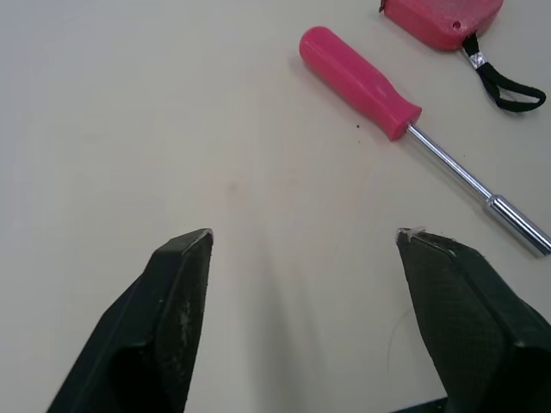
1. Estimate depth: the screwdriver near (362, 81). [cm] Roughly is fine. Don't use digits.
nineteen centimetres
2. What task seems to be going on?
Possibly reaching for a hand tool
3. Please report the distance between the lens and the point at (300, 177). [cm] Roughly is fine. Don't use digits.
twenty centimetres
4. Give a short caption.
Open gripper above a pink-handled tool
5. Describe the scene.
Two black gripper fingers are open over a pale, plain surface. A tool with a pink handle and a shiny metal shaft lies at the upper right. Above it, partly out of view, is a pinkish-red object with a black wrist strap.
